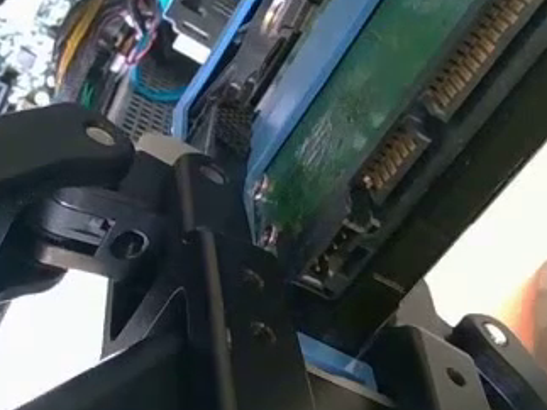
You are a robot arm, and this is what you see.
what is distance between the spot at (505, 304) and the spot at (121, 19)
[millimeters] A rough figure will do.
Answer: 405 mm
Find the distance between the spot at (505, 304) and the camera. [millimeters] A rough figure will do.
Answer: 581 mm
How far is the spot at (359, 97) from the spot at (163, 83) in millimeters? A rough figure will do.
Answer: 261 mm
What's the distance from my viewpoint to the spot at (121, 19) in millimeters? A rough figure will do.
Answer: 351 mm
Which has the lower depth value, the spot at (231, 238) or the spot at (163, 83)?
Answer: the spot at (231, 238)
